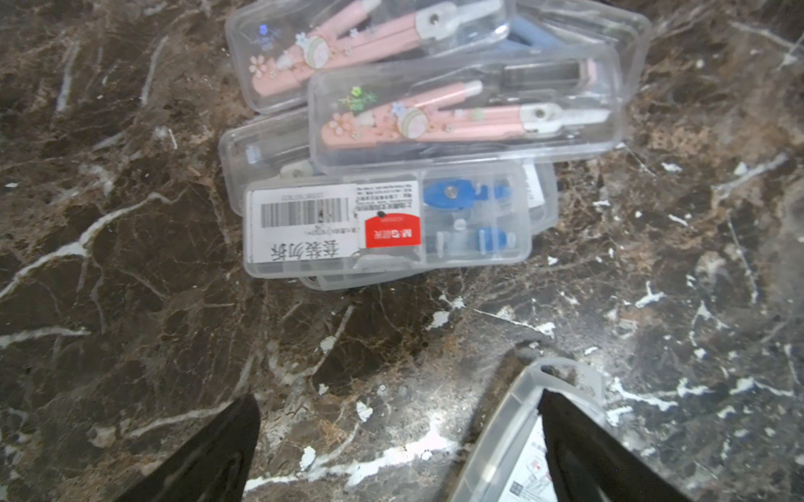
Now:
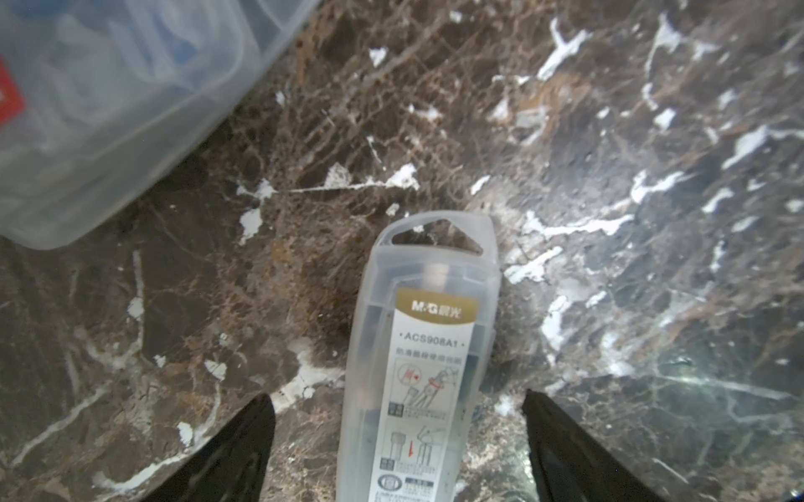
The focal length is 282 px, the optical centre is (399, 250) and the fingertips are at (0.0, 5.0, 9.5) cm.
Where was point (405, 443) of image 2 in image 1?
out of view
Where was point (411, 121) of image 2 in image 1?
[560, 299]
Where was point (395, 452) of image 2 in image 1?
out of view
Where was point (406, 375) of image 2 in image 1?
[532, 464]
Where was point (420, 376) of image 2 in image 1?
[541, 467]
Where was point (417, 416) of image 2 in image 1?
[529, 498]
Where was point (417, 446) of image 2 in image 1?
out of view
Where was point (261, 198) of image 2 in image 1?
[453, 306]
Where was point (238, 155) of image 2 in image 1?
[450, 277]
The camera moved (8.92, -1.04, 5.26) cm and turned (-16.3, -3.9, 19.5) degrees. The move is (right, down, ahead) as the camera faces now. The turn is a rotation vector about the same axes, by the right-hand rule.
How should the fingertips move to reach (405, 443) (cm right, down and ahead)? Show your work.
Match in image 1: out of view, so can't triangulate
Depth by eye ≈ 9.8 cm
Right of the camera ≈ 0.2 cm
Down from the camera ≈ 6.3 cm
Offset = (right, down, depth) − fingertips = (0.2, 6.3, 9.8) − (0.0, 5.0, 9.5) = (0.2, 1.3, 0.3) cm
Would the fingertips close on that exact spot? maybe
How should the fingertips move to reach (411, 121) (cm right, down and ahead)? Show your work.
Match in image 1: (560, 299)
Lens distortion: small
With the camera's turn undone = (560, 299) rotated by (16.3, 3.9, -19.5) degrees = (583, 156)
Disparity in x = 583 − 411 = 172 px
Pixels from centre = 583 − 399 = 184 px
Depth = (focal length × move right − pixels from centre × move ahead) ÷ disparity = (282 × 8.92 − 184 × 5.26) ÷ 172 = (2515.44 − 967.84) ÷ 172 = 1547.6 ÷ 172 = 9.0 cm
Right of the camera ≈ 0.4 cm
Down from the camera ≈ -3.9 cm
Offset = (right, down, depth) − fingertips = (0.4, -3.9, 9.0) − (0.0, 5.0, 9.5) = (0.4, -8.9, -0.5) cm
Would the fingertips close on that exact spot? no
